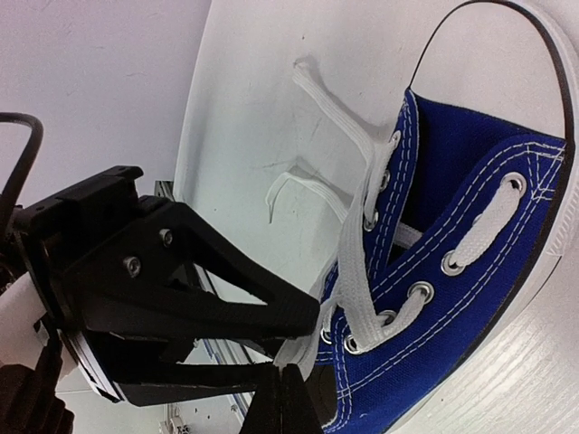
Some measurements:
Measured from the camera, point [310, 100] is 9.2 inches away.
The camera sees point [464, 81] at a depth of 3.6 inches.
The range offset of point [95, 172] beyond point [268, 258] is 9.5 inches.
The nearer to the camera, of point [381, 128] and point [496, 212], is point [496, 212].
The range from the camera to point [234, 118] is 14.0 inches.
The vector from point [310, 100] to point [268, 258] has a length of 5.9 inches.
